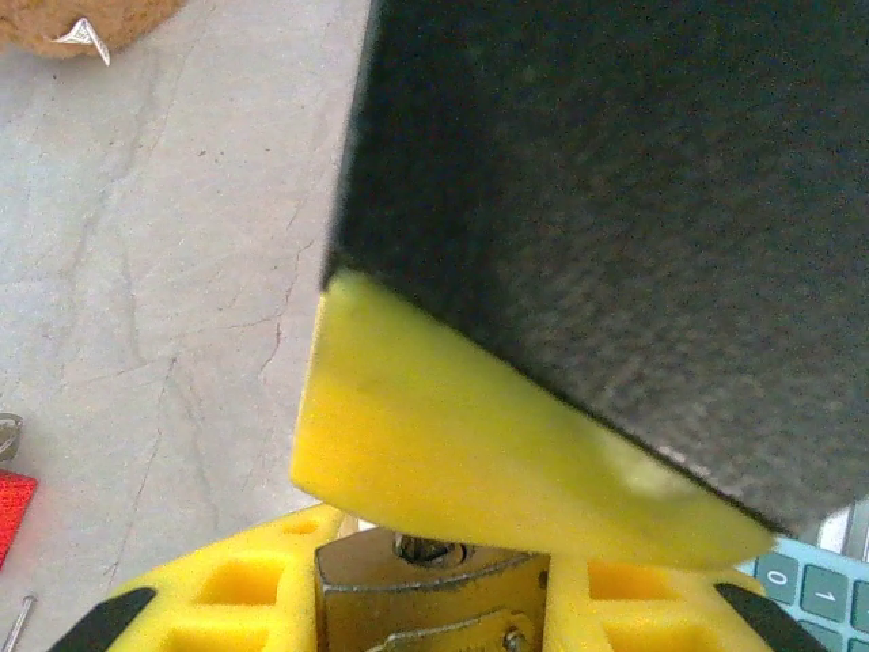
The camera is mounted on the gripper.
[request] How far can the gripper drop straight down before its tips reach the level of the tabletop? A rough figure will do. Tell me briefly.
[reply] I'd estimate 6 inches.
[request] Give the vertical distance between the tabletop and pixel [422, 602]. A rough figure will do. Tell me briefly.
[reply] It's 7 inches up.
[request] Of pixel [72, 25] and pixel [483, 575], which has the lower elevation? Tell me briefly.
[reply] It's pixel [72, 25].
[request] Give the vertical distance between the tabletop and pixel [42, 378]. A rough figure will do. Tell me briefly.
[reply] It's 0 inches up.
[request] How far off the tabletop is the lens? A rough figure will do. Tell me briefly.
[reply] It's 10 inches up.
